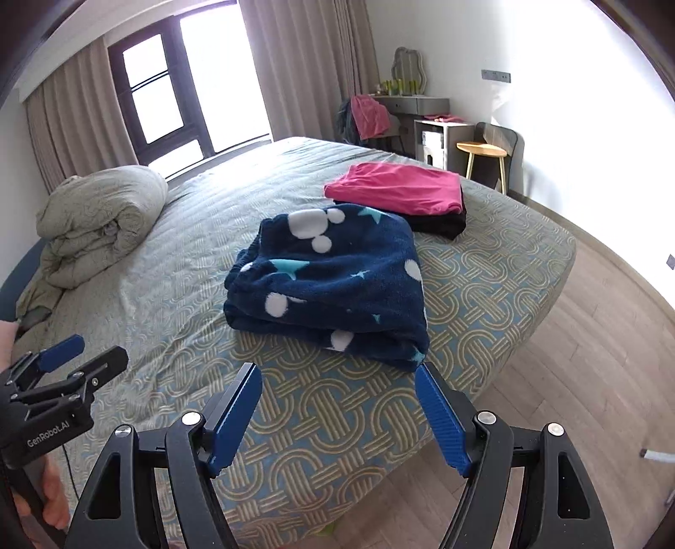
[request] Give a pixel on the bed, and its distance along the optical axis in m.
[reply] (321, 430), 0.238 m
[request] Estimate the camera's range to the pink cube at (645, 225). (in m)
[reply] This image doesn't seem to have a pink cube in it.
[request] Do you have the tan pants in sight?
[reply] no
